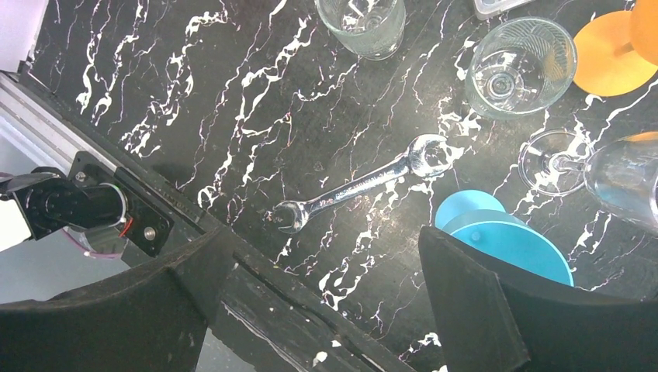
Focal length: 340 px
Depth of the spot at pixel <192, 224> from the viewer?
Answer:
482 mm
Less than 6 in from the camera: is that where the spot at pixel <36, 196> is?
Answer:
No
